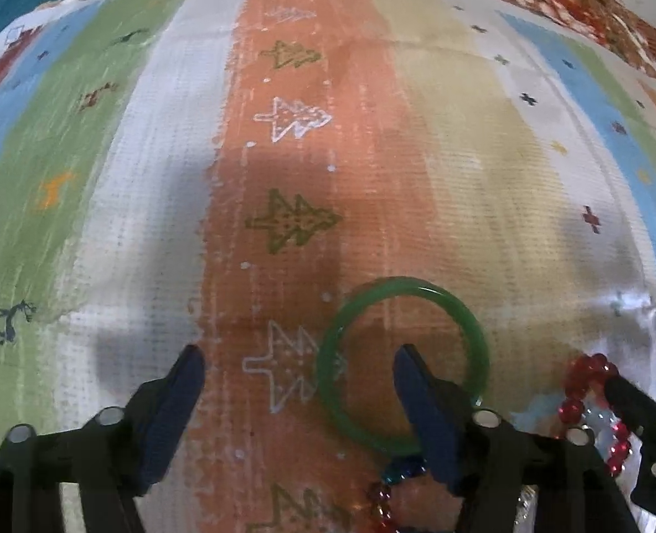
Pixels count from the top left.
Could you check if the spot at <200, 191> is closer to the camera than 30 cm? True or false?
true
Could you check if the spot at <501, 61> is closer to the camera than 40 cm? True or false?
true
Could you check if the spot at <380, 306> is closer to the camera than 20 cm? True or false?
true
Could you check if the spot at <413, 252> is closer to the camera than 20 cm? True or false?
true
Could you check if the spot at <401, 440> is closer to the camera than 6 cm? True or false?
false
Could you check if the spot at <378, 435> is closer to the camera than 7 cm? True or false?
false
